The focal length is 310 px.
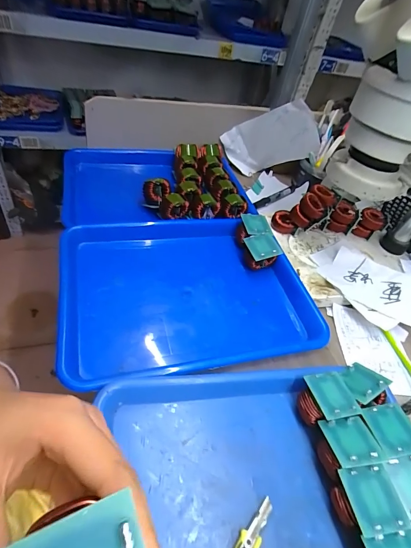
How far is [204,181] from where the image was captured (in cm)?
63.7

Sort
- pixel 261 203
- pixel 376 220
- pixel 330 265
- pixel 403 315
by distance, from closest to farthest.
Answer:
pixel 403 315, pixel 330 265, pixel 376 220, pixel 261 203

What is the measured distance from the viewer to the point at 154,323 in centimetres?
40.8

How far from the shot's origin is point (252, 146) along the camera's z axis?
0.707 m

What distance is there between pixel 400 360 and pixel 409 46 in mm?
374

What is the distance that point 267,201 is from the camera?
0.647m

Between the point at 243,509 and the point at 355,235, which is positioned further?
the point at 355,235

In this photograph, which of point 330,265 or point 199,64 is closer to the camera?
point 330,265

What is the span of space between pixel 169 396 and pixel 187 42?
1.261 metres

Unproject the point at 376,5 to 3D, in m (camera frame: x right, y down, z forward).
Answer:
(0.173, -0.272, 0.309)

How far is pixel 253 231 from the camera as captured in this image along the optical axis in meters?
0.493

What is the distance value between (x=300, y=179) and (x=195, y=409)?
0.562 meters

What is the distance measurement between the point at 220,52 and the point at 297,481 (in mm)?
1320

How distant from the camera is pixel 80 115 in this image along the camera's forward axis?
48.91 inches

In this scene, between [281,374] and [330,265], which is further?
[330,265]

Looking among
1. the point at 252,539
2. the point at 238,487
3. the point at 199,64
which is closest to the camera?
the point at 252,539

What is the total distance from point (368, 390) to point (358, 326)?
0.150 m

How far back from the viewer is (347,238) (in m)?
0.573

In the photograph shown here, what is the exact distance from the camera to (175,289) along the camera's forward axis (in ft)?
1.473

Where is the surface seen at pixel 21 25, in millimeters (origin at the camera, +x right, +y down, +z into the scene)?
(-586, -793, 948)

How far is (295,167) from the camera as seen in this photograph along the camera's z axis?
2.387 ft

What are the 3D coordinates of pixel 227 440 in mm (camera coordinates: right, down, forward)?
(22, 169, 323)

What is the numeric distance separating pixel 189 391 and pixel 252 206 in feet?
1.285
